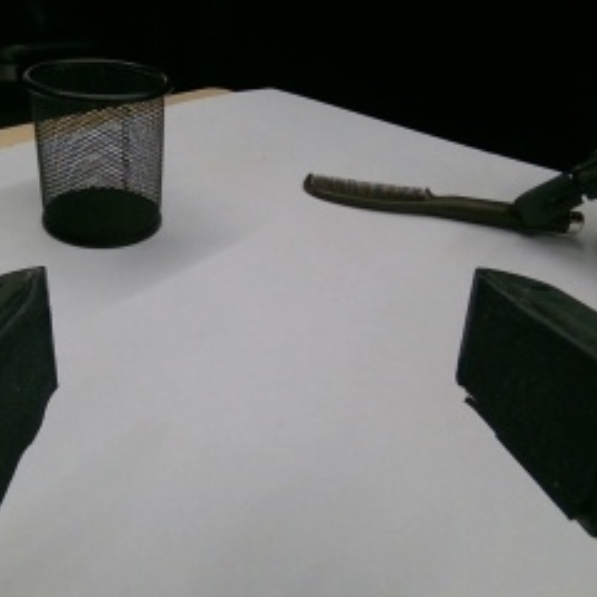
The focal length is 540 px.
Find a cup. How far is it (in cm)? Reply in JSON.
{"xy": [98, 150], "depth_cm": 31.9}
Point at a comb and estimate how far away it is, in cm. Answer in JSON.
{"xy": [416, 197], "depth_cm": 44.1}
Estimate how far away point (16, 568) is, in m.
0.182
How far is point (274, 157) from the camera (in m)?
0.524
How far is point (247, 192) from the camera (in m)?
0.450
